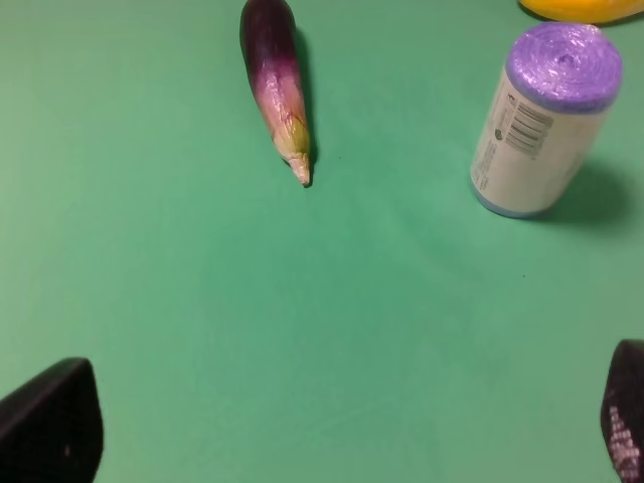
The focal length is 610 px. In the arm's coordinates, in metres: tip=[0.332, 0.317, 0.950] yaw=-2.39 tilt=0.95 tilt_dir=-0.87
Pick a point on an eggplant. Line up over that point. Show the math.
Eggplant: at (267, 25)
Going straight down, the gripper lands: below the image
Offset right in the image ≈ -0.031 m
Offset up in the image ≈ 0.334 m
Image right, in the arm's axes = (cos(yaw), sin(yaw)) = (cos(-2.39), sin(-2.39)) = (-0.731, -0.683)
Image up, in the arm's axes = (-sin(yaw), cos(yaw)) = (0.683, -0.731)
Move = offset right * image right + offset up * image up = -0.031 * (-0.731, -0.683) + 0.334 * (0.683, -0.731) = (0.251, -0.223) m
Target = tip + move = (0.332, 0.317) + (0.251, -0.223) = (0.583, 0.094) m
Distance to move = sqrt(0.251^2 + (-0.223)^2) = 0.336 m
Lined up to begin with (within 0.02 m)? 0.336 >= 0.02, so no
